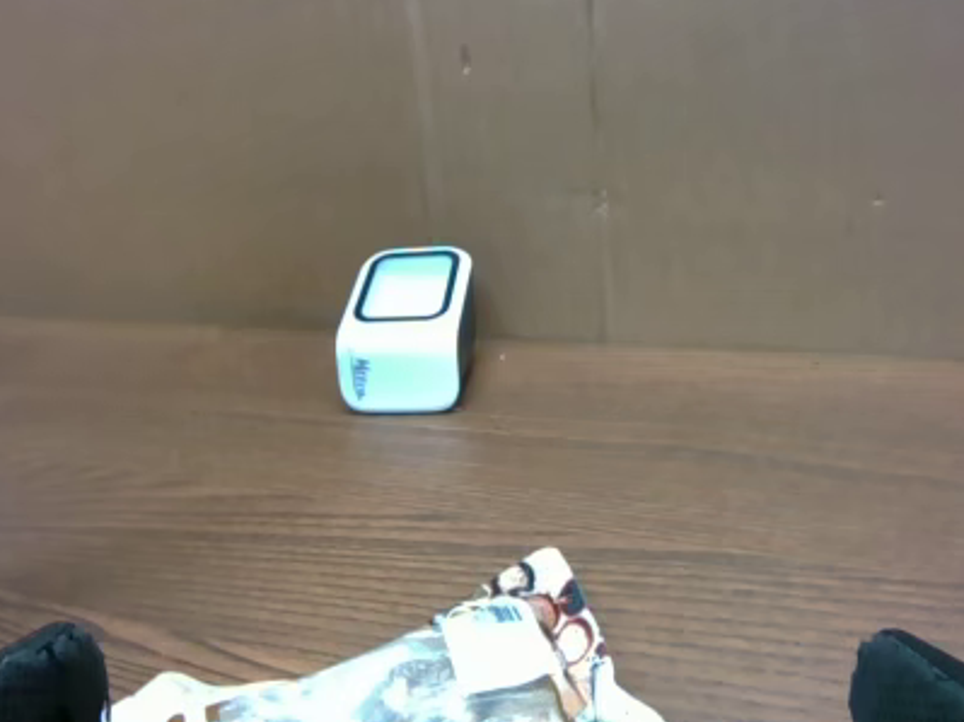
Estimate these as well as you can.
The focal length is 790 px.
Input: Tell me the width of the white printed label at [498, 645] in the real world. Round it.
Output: Around 4 cm.
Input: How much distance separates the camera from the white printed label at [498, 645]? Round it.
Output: Around 31 cm.
